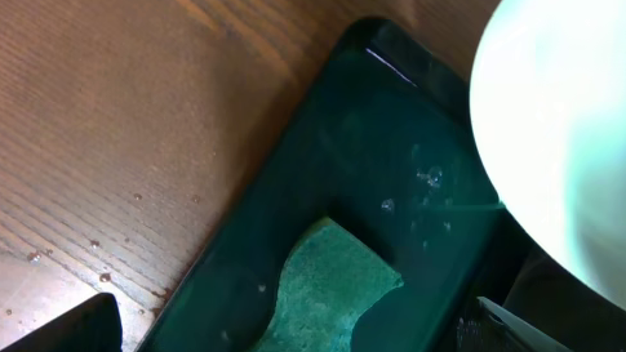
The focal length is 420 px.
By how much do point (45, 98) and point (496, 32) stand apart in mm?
243

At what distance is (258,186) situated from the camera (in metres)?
0.275

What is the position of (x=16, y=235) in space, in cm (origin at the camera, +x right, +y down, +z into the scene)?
(-17.5, 3.5, 23.6)

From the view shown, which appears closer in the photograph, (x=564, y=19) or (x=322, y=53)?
(x=564, y=19)

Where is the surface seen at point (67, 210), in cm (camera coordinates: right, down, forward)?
(-14.8, 2.1, 24.4)

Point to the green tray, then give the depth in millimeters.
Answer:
(314, 157), 285 millimeters

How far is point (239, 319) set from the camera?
270 millimetres

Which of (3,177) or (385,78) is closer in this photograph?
(3,177)

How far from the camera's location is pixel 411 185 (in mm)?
305

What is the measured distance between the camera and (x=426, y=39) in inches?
12.30

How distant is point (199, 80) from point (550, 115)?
0.646ft

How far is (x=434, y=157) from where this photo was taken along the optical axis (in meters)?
0.311

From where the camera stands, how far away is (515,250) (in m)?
0.307

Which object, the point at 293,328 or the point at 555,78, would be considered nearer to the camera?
the point at 555,78

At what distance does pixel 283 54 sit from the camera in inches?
11.11

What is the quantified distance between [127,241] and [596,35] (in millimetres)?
254

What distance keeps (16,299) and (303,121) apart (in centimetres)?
20.6

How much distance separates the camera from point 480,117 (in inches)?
7.42
